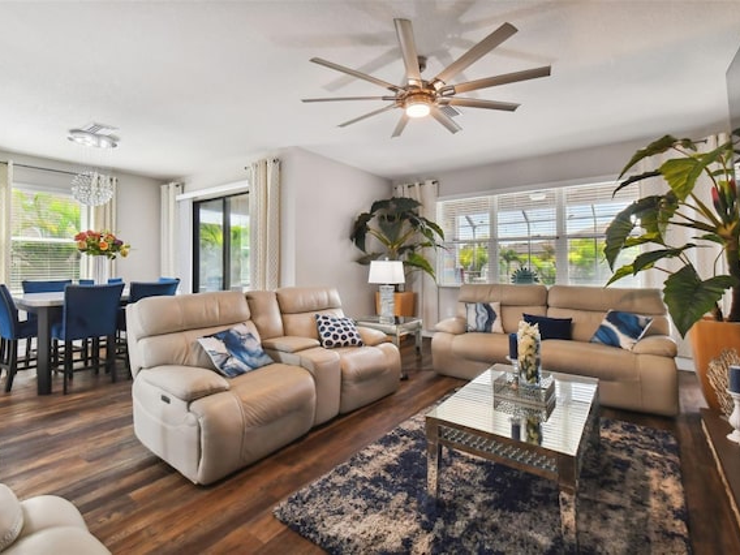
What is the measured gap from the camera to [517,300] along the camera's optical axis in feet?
12.9

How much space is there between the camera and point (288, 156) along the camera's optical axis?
448 centimetres

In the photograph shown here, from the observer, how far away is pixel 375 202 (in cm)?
552

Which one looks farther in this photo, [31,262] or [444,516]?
[31,262]

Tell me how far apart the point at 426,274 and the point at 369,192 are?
1565 mm

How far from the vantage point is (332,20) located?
2.11m

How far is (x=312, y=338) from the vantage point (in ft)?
10.8

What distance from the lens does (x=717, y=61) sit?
8.31ft

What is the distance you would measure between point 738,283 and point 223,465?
3.33 m

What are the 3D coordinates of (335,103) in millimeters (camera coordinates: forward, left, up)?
(3224, 310, 1557)

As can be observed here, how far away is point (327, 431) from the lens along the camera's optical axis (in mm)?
2558

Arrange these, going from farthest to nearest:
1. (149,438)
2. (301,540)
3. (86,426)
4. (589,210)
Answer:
(589,210), (86,426), (149,438), (301,540)

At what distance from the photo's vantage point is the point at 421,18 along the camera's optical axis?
211 cm

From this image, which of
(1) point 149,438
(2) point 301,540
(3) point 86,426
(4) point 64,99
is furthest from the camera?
(4) point 64,99

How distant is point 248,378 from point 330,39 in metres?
2.24

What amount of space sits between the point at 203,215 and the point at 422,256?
3.64 metres

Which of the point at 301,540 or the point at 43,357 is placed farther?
the point at 43,357

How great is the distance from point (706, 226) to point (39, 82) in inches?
201

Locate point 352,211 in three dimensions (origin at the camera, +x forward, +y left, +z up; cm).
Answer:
(531, 26, 97)

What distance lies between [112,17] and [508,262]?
4.74 meters

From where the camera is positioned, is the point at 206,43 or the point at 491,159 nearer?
the point at 206,43

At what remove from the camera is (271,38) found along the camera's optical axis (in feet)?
7.46

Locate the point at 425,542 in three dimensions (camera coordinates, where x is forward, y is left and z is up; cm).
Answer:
(150, -23, -111)
